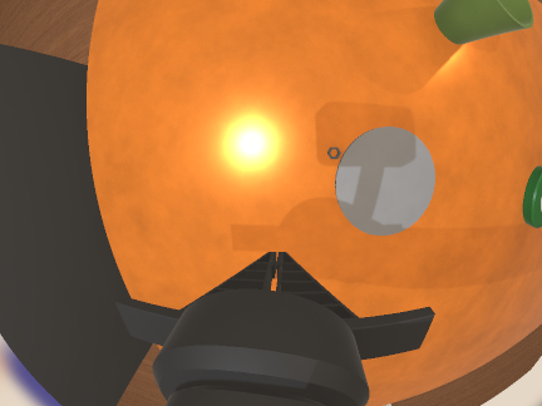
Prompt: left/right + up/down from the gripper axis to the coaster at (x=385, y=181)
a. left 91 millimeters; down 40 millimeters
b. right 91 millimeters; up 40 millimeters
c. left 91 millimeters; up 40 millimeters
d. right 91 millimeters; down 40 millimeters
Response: b. right 91 millimeters; up 40 millimeters

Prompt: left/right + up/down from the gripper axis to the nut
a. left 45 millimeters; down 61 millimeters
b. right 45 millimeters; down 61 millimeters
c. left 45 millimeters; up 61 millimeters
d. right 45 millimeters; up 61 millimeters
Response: d. right 45 millimeters; up 61 millimeters

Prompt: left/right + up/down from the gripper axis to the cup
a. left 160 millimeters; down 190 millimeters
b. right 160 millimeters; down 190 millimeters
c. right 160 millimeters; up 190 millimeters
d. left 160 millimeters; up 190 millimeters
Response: c. right 160 millimeters; up 190 millimeters

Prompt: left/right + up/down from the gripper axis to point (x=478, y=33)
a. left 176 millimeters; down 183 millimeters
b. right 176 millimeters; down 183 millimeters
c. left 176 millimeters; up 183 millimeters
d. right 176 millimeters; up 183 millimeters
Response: d. right 176 millimeters; up 183 millimeters

